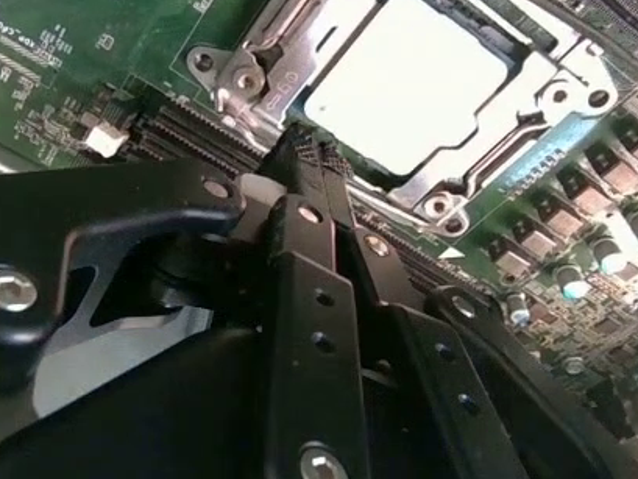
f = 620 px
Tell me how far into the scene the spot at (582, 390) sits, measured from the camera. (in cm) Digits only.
25.5
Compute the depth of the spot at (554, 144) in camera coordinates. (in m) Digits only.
0.184
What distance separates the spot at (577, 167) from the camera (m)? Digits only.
0.189
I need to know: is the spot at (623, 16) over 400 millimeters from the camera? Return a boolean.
false
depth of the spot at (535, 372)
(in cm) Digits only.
11.2
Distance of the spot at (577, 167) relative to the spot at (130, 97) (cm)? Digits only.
13.3
